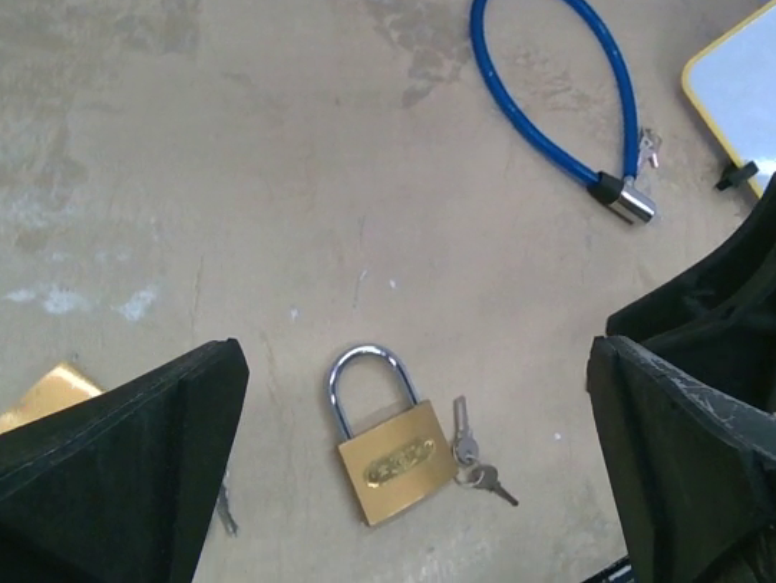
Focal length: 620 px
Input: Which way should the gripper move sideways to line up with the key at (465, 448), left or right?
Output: Right
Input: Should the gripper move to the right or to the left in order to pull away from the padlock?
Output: Right
